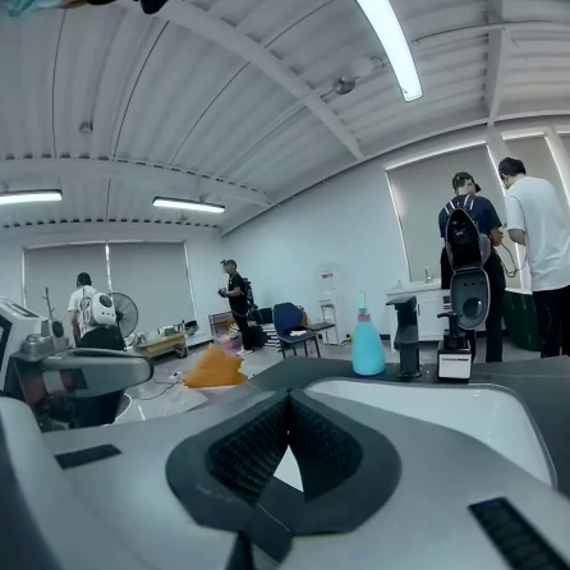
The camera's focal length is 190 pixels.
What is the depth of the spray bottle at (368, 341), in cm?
48.8
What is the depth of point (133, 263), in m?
3.433
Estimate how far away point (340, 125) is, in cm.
185.9
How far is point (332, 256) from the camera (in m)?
3.141
